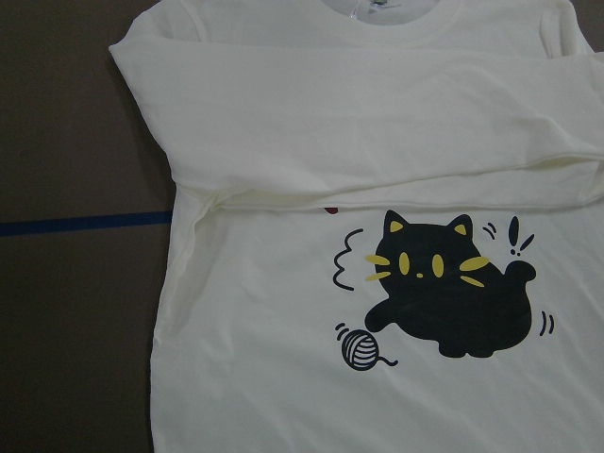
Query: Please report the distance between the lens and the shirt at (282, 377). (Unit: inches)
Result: Roughly 13 inches.
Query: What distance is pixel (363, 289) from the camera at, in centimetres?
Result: It's 36 centimetres away.
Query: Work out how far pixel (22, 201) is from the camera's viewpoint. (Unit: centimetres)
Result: Estimated at 33 centimetres.
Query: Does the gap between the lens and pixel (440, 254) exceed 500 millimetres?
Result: no
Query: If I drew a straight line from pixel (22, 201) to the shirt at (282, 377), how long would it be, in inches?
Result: Roughly 9 inches.
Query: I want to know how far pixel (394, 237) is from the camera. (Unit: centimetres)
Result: It's roughly 38 centimetres from the lens.
